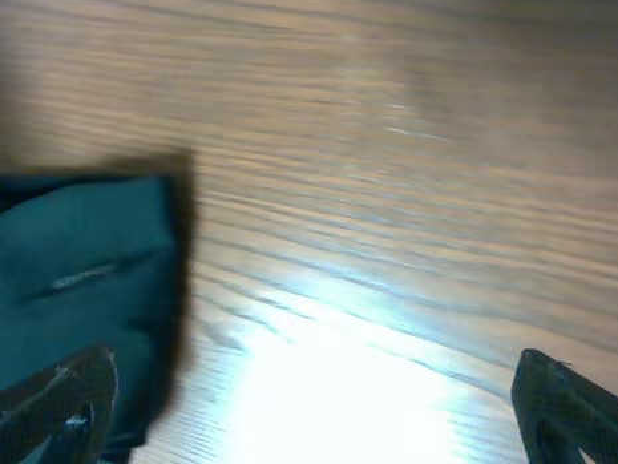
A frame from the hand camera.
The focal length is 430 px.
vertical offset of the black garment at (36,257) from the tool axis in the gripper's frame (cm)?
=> Down: 6.2 centimeters.
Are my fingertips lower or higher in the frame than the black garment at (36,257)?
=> Lower.
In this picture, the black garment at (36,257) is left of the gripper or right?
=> Left.
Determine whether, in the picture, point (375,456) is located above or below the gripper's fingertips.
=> Below.
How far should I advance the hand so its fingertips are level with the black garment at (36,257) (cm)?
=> 16.6 centimeters.
